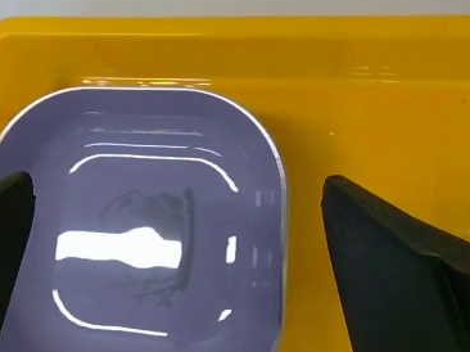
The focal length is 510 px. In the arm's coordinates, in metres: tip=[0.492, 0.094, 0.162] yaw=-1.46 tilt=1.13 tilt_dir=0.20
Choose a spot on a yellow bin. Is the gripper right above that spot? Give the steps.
Yellow bin: at (459, 117)
Going straight down, the gripper lands at: (225, 211)
Offset right in the picture ≈ 0.123 m
Offset up in the picture ≈ 0.051 m
Picture right, in the arm's axes = (cos(yaw), sin(yaw)) = (cos(-1.46), sin(-1.46)) = (0.111, -0.994)
Picture up, in the arm's axes = (-sin(yaw), cos(yaw)) = (0.994, 0.111)
Move = offset right × picture right + offset up × picture up = 0.123 × (0.111, -0.994) + 0.051 × (0.994, 0.111) = (0.064, -0.117) m
Target = tip + move = (0.492, 0.094) + (0.064, -0.117) = (0.556, -0.023) m
Distance to move = √(0.064² + (-0.117)²) = 0.133 m
Lined up (within 0.02 m)? 0.133 ≥ 0.02, so no
